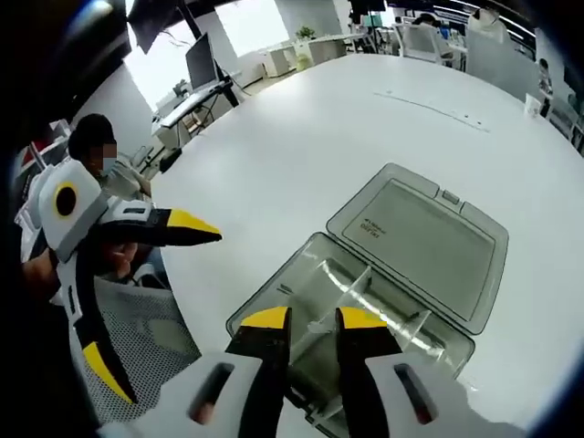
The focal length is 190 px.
What's the range from the camera to the spot at (x=222, y=293)?
~0.202 m
What's the range from the camera to the spot at (x=290, y=133)?
~0.348 m
What's the range from the camera to the spot at (x=461, y=169)?
~0.204 m
What's the range from the camera to the spot at (x=338, y=117)?
~0.344 m
What's the range from the camera to the spot at (x=428, y=93)?
~0.342 m
What's the range from the camera to the spot at (x=261, y=97)?
~0.566 m
